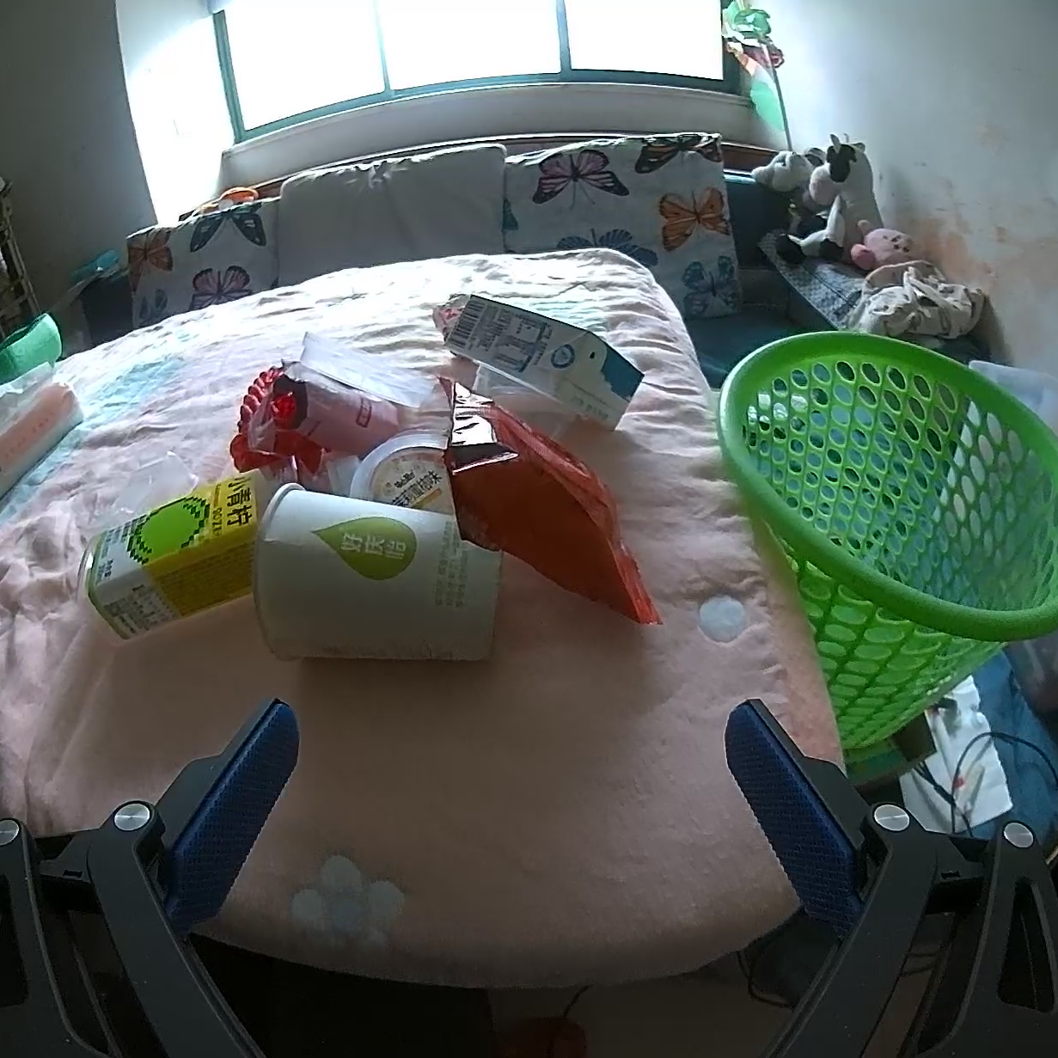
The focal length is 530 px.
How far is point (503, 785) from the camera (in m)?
0.18
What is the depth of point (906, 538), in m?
0.39
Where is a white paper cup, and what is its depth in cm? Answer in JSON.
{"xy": [357, 579], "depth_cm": 17.0}
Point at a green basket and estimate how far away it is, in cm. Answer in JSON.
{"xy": [930, 517], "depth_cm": 35.7}
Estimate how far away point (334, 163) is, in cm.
150.6
